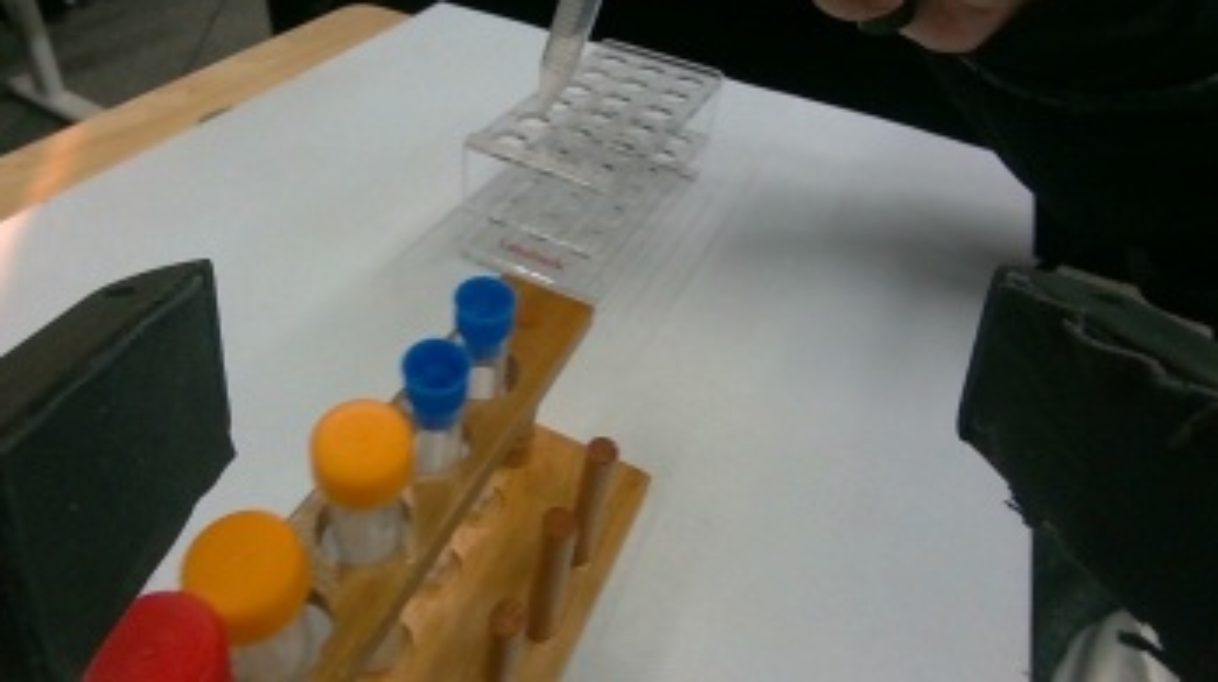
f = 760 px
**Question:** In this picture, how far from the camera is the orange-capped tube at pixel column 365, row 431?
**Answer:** about 16 cm

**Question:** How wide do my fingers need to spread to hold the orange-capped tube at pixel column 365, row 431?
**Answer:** about 2 cm

